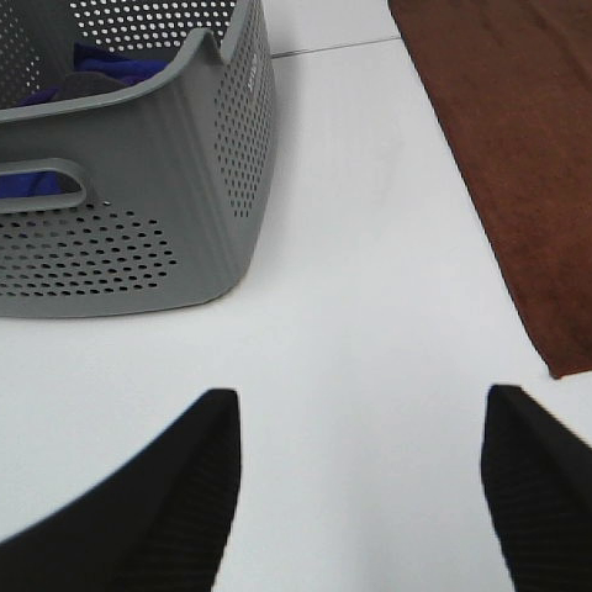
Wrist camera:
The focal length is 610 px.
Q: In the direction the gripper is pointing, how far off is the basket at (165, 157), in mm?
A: 257 millimeters
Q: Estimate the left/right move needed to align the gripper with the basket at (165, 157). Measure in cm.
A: Left 10.9 centimeters
